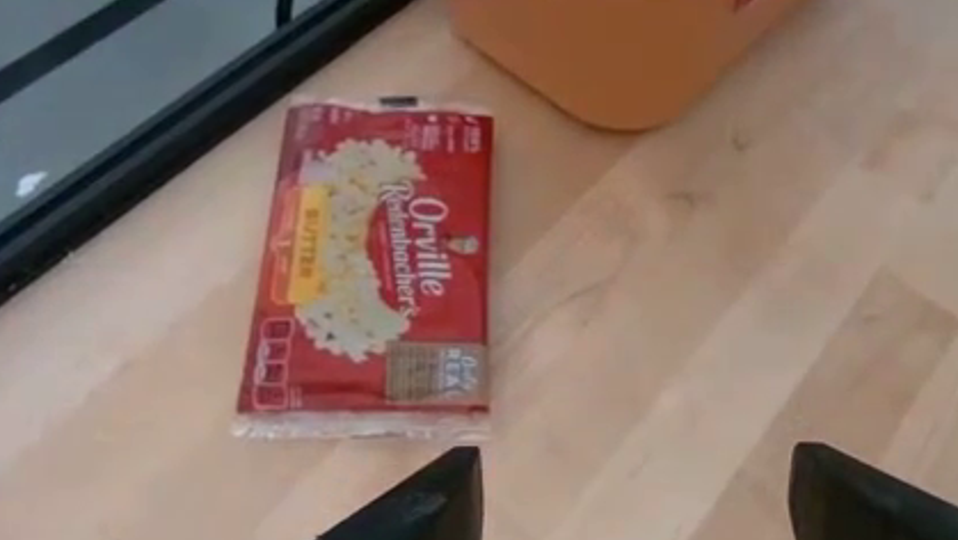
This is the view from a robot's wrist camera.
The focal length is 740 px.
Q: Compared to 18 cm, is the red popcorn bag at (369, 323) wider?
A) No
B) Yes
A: A)
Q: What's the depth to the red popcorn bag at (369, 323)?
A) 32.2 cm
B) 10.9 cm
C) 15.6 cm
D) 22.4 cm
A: A)
